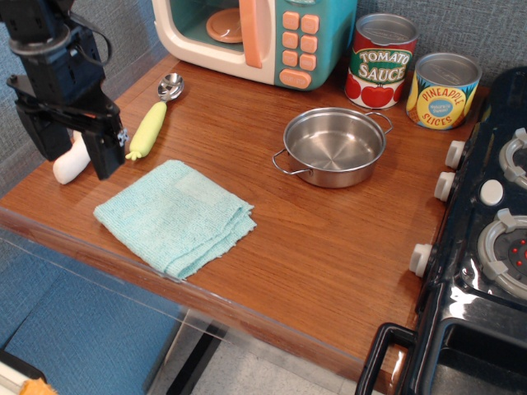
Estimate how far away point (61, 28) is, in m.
0.339
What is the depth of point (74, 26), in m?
0.351
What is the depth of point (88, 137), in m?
0.365
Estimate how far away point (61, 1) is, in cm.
32.0
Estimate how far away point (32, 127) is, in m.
0.390
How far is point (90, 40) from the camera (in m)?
0.360
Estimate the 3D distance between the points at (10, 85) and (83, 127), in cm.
6.5
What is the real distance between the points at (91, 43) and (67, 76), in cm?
3.2
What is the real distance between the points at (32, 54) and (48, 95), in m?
0.040
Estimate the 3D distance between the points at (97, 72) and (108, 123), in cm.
4.3
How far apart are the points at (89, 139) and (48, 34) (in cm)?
7.7
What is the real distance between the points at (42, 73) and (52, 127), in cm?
7.2
